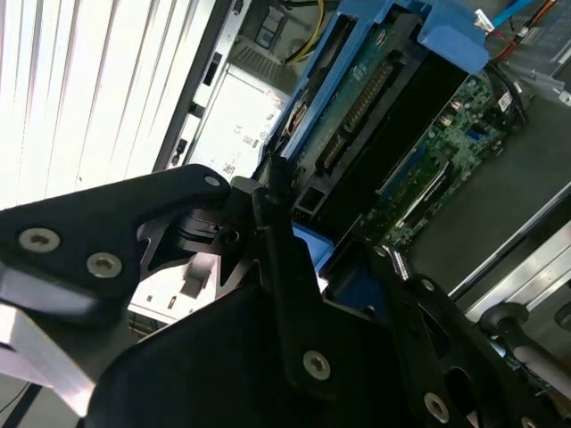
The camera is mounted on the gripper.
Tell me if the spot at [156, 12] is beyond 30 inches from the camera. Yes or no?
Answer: No
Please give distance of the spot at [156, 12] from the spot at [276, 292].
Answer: 17.2 inches
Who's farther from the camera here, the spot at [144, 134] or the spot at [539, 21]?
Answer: The spot at [144, 134]
